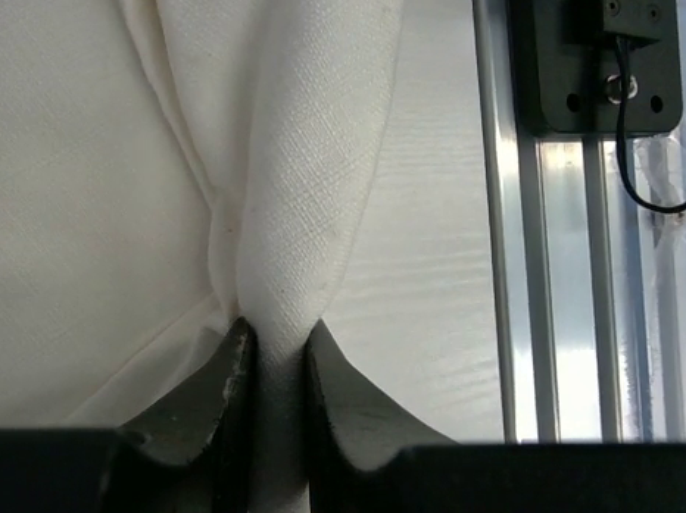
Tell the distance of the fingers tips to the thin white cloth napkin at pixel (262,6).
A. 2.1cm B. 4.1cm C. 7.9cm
C.

